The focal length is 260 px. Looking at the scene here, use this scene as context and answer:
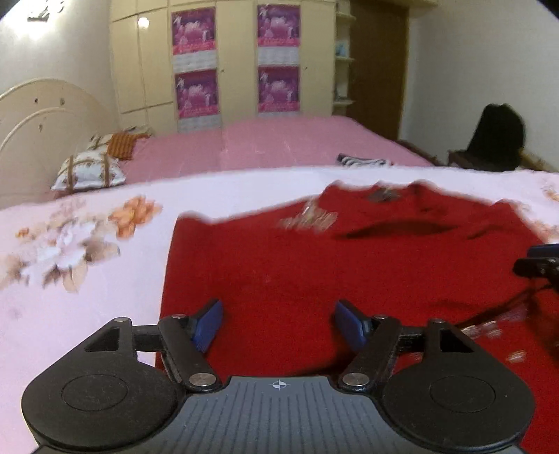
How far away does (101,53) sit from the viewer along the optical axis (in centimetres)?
136.7

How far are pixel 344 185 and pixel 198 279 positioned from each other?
0.659ft

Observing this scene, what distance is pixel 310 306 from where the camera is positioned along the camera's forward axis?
160 mm

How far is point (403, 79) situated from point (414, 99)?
31.1 centimetres

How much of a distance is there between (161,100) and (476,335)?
2562 millimetres

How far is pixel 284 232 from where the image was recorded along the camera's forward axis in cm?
22.3

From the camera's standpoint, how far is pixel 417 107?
8.812 feet

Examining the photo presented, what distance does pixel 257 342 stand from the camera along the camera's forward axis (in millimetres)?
140

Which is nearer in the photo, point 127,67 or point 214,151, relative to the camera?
point 214,151

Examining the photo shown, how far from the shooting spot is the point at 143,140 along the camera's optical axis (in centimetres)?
171.2

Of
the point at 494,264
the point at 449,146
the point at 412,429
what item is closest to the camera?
the point at 412,429

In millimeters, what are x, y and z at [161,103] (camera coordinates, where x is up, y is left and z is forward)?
(1275, 1072, 1956)

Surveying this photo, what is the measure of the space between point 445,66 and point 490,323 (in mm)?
3230

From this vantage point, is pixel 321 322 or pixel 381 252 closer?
pixel 321 322

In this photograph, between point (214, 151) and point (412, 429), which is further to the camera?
point (214, 151)

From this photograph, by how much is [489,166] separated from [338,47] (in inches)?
77.79

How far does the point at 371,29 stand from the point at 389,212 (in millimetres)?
3254

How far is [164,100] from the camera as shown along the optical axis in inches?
76.69

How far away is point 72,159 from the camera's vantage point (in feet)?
3.085

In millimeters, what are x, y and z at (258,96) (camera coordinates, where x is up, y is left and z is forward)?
(1348, 198, 2123)

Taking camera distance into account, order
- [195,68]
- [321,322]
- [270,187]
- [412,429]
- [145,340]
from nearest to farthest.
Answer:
[412,429]
[145,340]
[321,322]
[270,187]
[195,68]

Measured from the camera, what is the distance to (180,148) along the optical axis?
143.3 centimetres

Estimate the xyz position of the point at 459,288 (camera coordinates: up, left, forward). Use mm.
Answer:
(-33, -133, 160)
